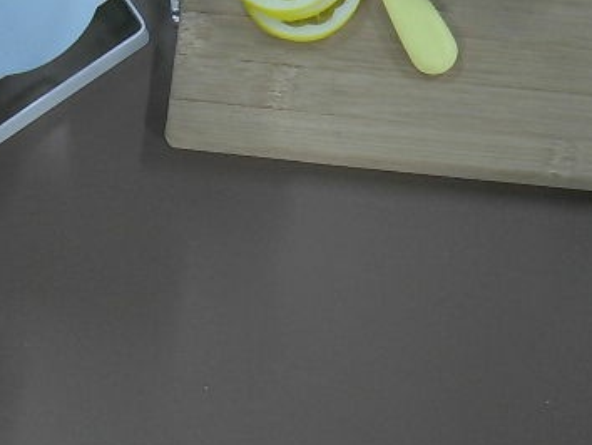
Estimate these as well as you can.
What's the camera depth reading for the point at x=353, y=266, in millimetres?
380 millimeters
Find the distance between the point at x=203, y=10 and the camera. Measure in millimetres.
387 millimeters
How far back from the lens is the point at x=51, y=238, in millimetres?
381 millimeters
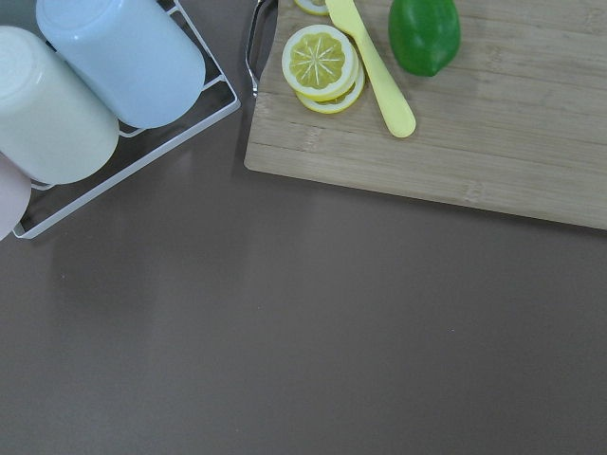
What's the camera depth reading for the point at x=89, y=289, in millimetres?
390 millimeters
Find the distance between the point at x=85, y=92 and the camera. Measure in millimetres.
277 millimeters
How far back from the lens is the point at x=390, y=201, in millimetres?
373 millimeters
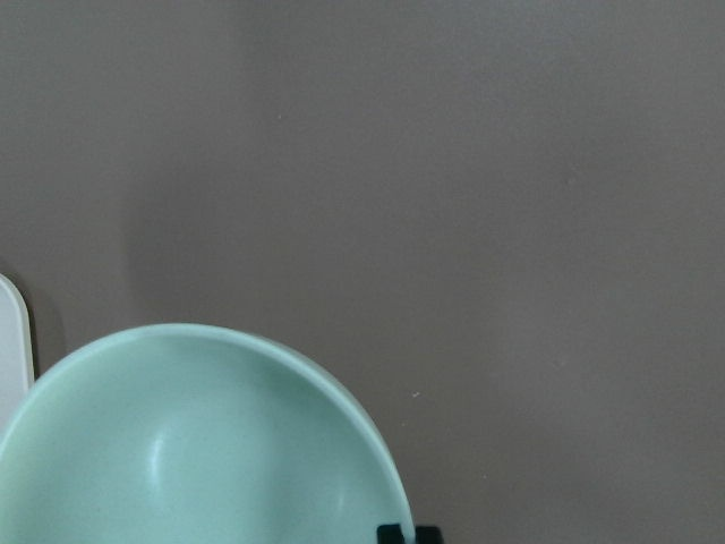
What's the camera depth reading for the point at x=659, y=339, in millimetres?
265 millimeters
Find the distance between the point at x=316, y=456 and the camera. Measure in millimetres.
212 millimeters
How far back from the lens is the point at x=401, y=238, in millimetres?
285 millimeters
